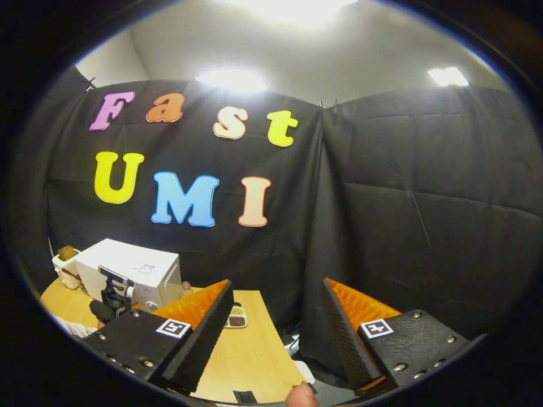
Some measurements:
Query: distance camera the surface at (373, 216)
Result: About 25.2 in.
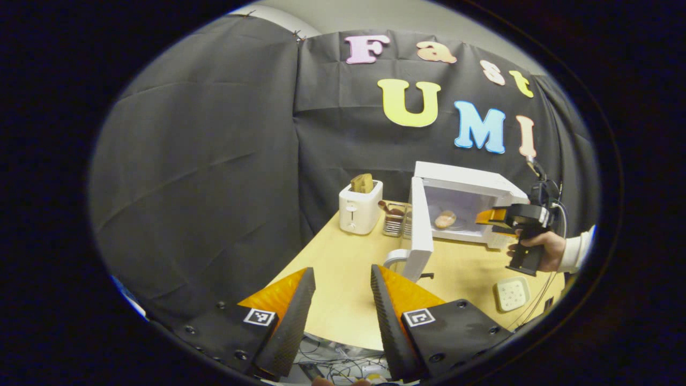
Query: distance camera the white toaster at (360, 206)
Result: About 24.1 in.
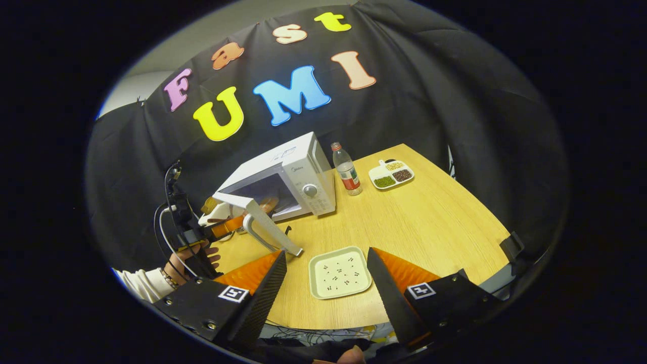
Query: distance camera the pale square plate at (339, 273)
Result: About 13.3 in.
